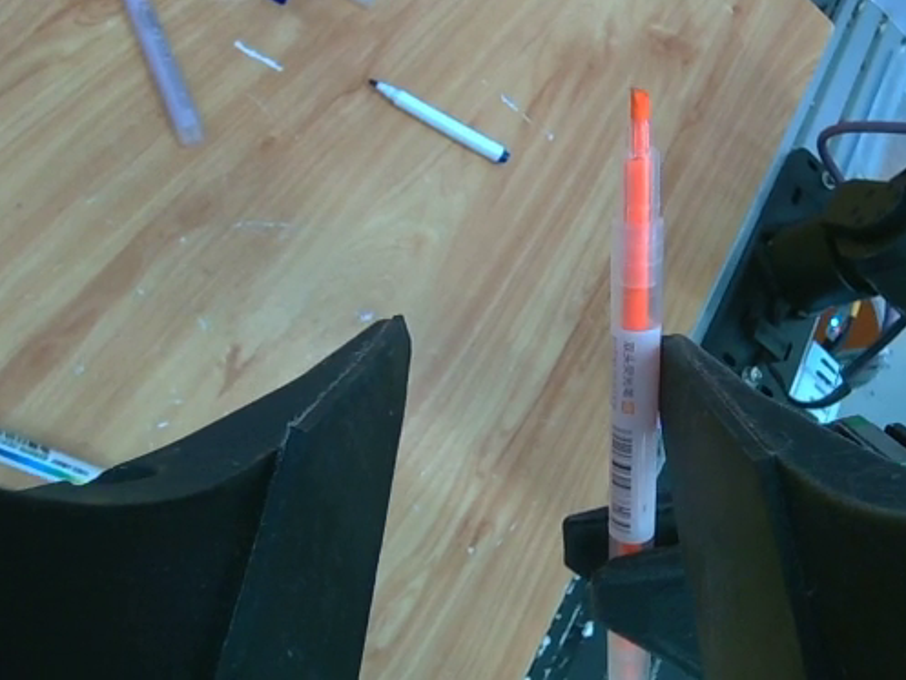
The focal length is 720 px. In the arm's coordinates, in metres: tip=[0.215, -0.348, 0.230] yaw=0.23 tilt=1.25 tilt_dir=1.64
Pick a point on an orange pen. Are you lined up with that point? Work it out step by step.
Orange pen: pixel (637, 256)
Where the gripper would land if it went straight down: (326, 422)
Error right in the image ≈ 0.010 m
Error up in the image ≈ 0.011 m
Image right, in the arm's axes = (cos(yaw), sin(yaw)) = (cos(0.23), sin(0.23)) = (0.974, 0.228)
Image up, in the arm's axes = (-sin(yaw), cos(yaw)) = (-0.228, 0.974)
Move = error right * image right + error up * image up = 0.010 * (0.974, 0.228) + 0.011 * (-0.228, 0.974) = (0.007, 0.013) m
Target = tip + move = (0.215, -0.348) + (0.007, 0.013) = (0.222, -0.335) m
Distance to move = sqrt(0.007^2 + 0.013^2) = 0.015 m
Lined up (within 0.02 m)? 0.015 < 0.02, so yes
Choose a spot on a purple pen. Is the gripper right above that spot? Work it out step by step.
Purple pen: pixel (146, 24)
Where the gripper would land if it went straight down: (326, 422)
Error right in the image ≈ -0.108 m
Error up in the image ≈ 0.174 m
Image right, in the arm's axes = (cos(yaw), sin(yaw)) = (cos(0.23), sin(0.23)) = (0.974, 0.228)
Image up, in the arm's axes = (-sin(yaw), cos(yaw)) = (-0.228, 0.974)
Move = error right * image right + error up * image up = -0.108 * (0.974, 0.228) + 0.174 * (-0.228, 0.974) = (-0.145, 0.145) m
Target = tip + move = (0.215, -0.348) + (-0.145, 0.145) = (0.070, -0.203) m
Distance to move = sqrt((-0.145)^2 + 0.145^2) = 0.205 m
Lined up (within 0.02 m)? 0.205 >= 0.02, so no
